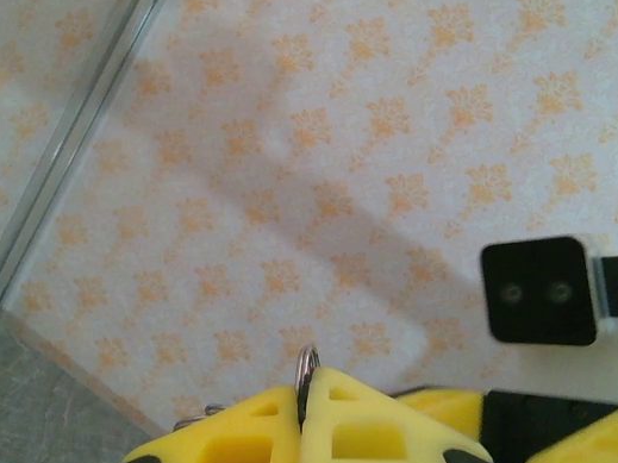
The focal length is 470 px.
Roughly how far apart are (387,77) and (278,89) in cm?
13.5

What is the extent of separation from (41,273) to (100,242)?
0.373ft

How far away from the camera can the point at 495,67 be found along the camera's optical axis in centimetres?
53.9

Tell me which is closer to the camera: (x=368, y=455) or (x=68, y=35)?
(x=368, y=455)

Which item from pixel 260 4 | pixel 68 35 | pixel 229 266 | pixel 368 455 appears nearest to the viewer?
pixel 368 455

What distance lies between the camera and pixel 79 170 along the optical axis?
2.116 feet

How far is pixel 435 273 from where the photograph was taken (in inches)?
23.25

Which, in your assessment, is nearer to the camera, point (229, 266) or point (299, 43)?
point (299, 43)

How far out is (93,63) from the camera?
1.917 ft

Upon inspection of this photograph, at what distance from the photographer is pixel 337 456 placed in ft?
0.239

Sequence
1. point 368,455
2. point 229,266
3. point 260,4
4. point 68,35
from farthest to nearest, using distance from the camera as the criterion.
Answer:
point 229,266, point 260,4, point 68,35, point 368,455

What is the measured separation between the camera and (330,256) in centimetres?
60.9

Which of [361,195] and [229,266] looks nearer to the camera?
[361,195]

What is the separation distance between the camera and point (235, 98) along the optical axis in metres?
0.595

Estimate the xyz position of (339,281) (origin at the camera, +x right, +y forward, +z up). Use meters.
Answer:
(0.040, 0.612, -0.065)

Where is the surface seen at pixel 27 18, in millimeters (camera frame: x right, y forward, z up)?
(-290, 468, 220)

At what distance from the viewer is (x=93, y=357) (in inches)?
27.23

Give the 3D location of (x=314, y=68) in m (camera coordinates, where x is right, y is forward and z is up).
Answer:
(0.007, 0.573, 0.201)

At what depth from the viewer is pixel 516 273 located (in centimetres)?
18.6

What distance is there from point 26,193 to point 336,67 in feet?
1.486

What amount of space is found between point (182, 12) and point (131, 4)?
0.062 metres

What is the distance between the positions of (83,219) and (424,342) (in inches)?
19.62

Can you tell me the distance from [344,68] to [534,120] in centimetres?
22.9
